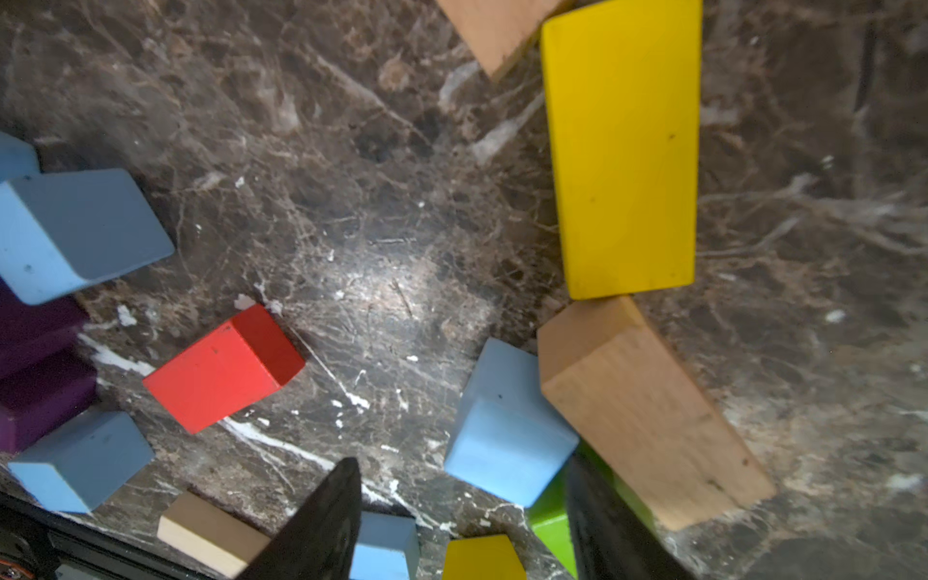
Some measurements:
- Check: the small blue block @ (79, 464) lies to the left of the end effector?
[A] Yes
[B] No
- A
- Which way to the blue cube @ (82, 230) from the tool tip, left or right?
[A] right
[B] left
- B
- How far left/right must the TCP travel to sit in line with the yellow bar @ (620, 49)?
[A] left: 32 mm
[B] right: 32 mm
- B
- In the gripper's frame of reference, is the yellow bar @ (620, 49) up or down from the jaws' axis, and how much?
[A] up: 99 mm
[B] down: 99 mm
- A
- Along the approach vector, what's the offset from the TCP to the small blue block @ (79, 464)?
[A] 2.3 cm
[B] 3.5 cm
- B
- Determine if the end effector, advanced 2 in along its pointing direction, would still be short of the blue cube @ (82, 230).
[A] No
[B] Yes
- A
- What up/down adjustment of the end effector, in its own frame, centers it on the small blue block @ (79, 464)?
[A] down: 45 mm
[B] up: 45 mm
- A
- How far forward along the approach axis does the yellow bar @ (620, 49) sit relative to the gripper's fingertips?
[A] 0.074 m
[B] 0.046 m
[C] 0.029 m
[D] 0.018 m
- D
